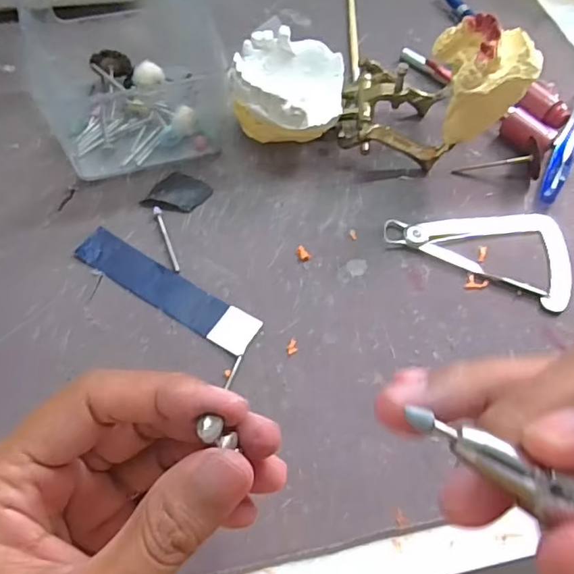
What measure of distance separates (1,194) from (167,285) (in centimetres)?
10.9

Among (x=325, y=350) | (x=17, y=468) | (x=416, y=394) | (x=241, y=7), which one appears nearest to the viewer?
(x=416, y=394)

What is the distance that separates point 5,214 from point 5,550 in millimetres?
193

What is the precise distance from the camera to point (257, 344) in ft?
0.845

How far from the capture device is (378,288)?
0.279 meters

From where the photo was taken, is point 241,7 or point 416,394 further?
point 241,7

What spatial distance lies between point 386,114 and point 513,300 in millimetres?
145

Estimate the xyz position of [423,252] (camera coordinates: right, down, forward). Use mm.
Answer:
(73, -19, 289)

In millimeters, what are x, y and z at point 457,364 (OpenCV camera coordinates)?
(42, 19, 134)

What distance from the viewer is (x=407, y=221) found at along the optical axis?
30.0 centimetres

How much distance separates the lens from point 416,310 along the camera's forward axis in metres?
0.273

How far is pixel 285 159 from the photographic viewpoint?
0.319m

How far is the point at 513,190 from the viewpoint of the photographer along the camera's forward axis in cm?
31.9

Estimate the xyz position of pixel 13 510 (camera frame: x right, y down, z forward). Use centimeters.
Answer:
(-7.5, 6.1, 14.6)

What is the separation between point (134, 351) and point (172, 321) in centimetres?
2.3

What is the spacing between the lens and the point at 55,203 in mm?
289

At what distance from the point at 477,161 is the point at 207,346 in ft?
0.660

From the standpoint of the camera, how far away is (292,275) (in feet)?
0.915

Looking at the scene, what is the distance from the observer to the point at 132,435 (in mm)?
170

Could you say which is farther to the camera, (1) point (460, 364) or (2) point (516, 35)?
(2) point (516, 35)

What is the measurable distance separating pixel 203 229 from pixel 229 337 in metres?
0.067

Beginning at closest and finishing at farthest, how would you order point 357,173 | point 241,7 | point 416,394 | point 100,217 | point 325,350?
point 416,394, point 325,350, point 100,217, point 357,173, point 241,7
